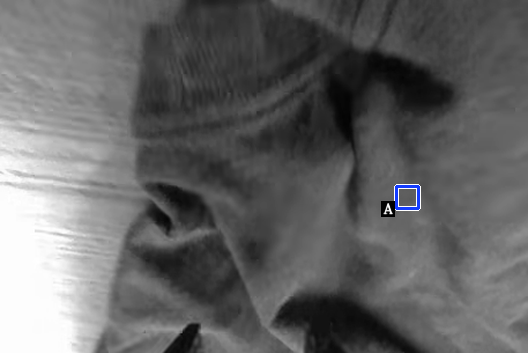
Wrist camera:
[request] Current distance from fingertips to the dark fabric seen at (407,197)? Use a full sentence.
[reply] The distance from the fingertips to the dark fabric seen at (407,197) is 0.075 m.
